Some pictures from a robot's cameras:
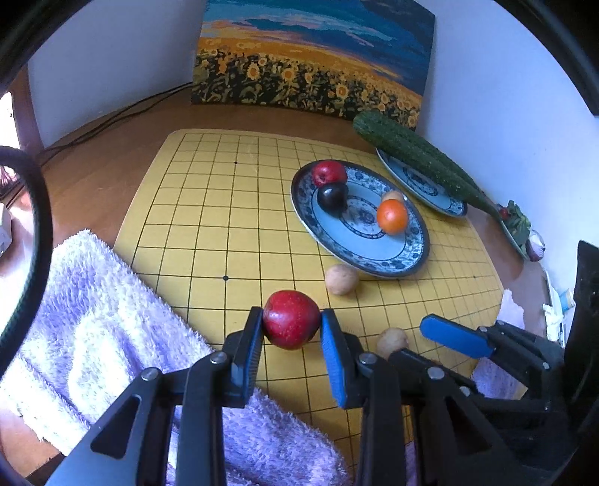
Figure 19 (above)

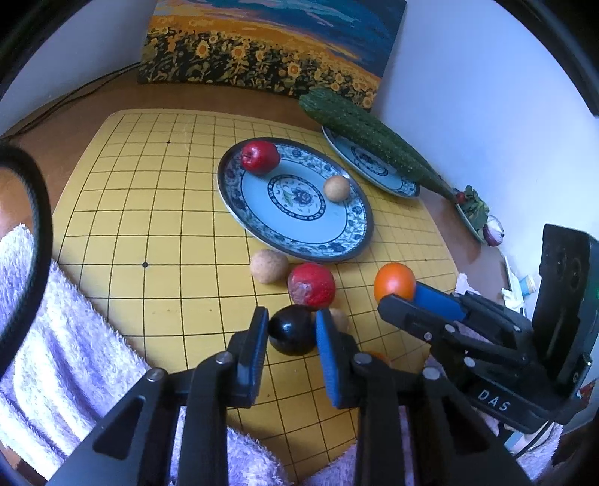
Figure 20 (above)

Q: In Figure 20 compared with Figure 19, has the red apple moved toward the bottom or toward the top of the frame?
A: toward the top
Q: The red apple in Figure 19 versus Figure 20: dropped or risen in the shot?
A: dropped
